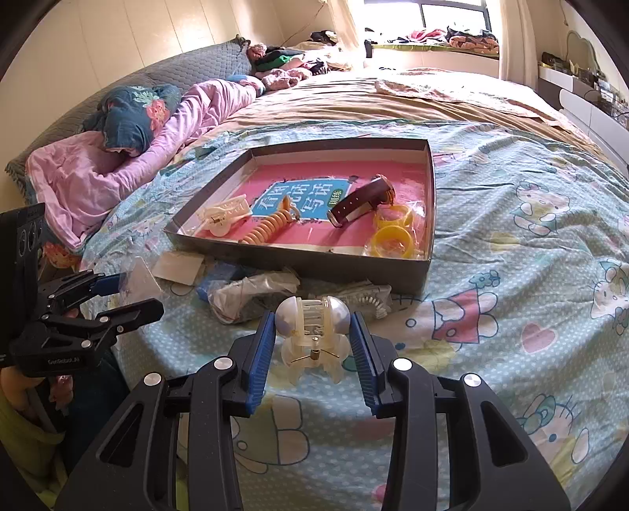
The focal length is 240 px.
<question>how far between the surface at (353, 81) and the surface at (303, 89)
(in millimetres)</question>
<answer>283 millimetres</answer>
<question>the surface at (305, 322) or the surface at (319, 127) nearer to camera</question>
<answer>the surface at (305, 322)</answer>
<question>If I drew a straight line from the surface at (458, 340) to the spiral clip packet @ (364, 297), how long would it be? (in millimetres)</question>
<answer>77 millimetres</answer>
<question>Distance to the surface at (353, 81) exceeds distance to the surface at (149, 246) by how much? (in millimetres)</question>
<answer>671 millimetres</answer>
<question>Compared with the spiral clip packet @ (364, 297), is the surface at (278, 270) farther from the camera? (yes/no)</question>
<answer>yes</answer>
<question>distance camera the surface at (303, 89)
(in millimetres)</question>
<answer>1097 millimetres</answer>
<question>the depth at the surface at (458, 340)? (in millimetres)</question>
<answer>139 millimetres</answer>
<question>Let me check the distance from the surface at (305, 322) to the surface at (319, 127). (in millimetres)</question>
<answer>526 millimetres</answer>
